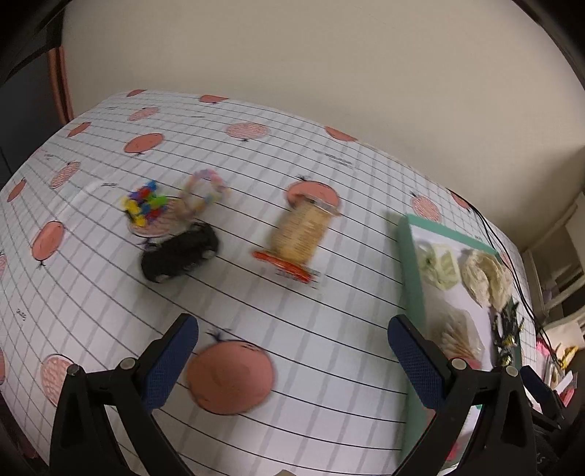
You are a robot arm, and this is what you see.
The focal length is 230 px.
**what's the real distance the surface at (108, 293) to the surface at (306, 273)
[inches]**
It comes to 7.5 in.

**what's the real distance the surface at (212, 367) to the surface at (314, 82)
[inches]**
It comes to 18.7 in.

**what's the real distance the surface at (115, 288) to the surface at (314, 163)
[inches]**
It comes to 11.8 in.

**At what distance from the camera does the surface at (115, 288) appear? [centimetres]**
Its depth is about 16.2 cm.

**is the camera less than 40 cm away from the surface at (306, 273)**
Yes.

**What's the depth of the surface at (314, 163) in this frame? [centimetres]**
Its depth is about 31.2 cm.

